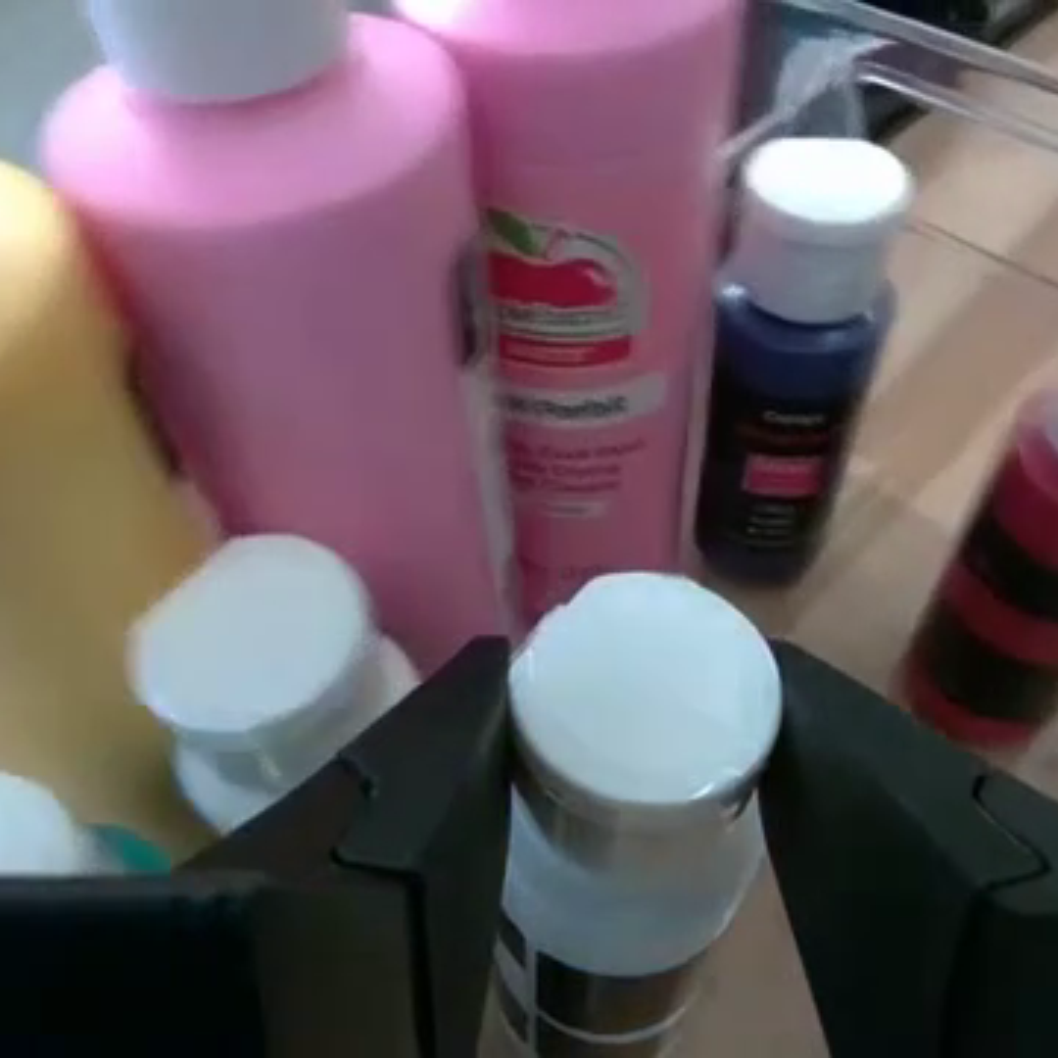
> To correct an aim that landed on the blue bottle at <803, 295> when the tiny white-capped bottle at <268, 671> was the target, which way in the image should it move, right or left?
Left.
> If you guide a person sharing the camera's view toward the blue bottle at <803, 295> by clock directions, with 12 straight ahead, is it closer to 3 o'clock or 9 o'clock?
3 o'clock.
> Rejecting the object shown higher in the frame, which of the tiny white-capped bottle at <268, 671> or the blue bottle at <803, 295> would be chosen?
The tiny white-capped bottle.
